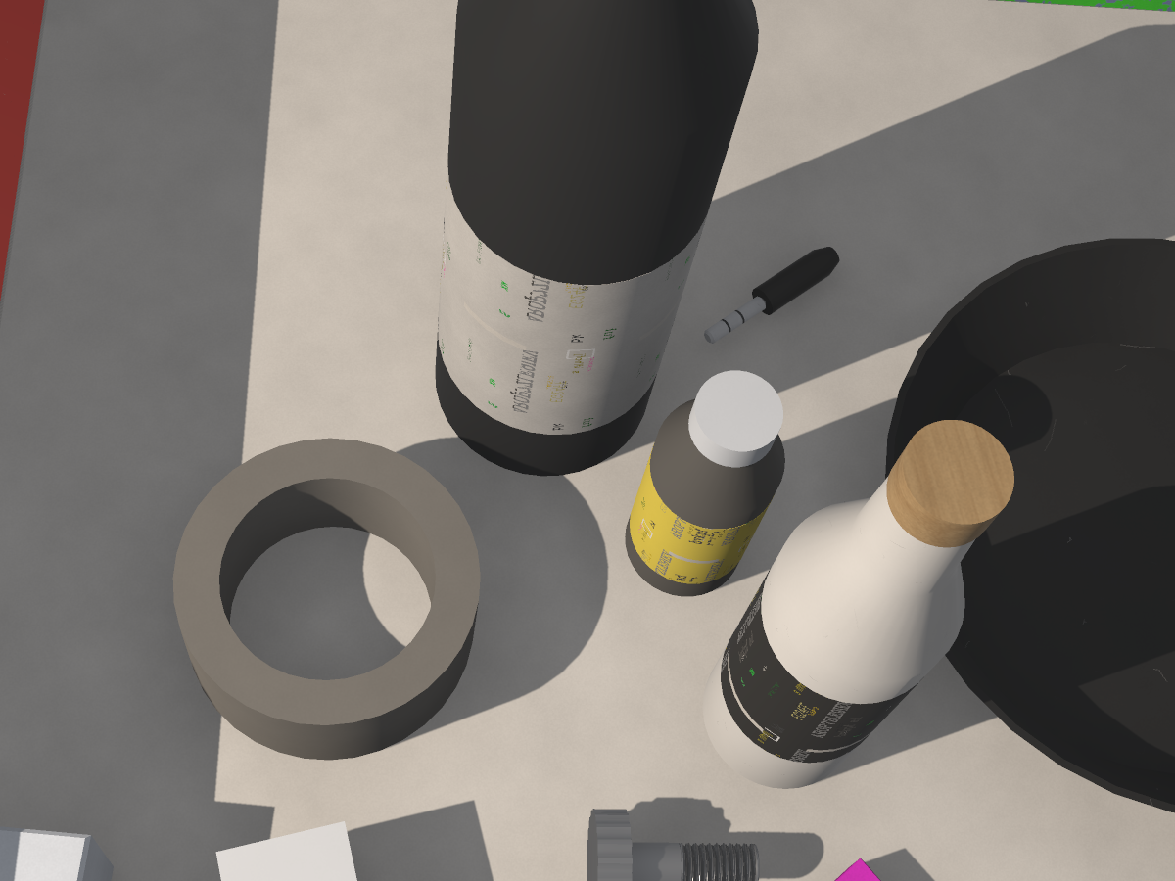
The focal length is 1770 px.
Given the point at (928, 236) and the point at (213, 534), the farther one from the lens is the point at (928, 236).
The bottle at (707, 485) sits 60.6 cm from the camera.
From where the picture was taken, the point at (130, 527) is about 67.8 cm away.
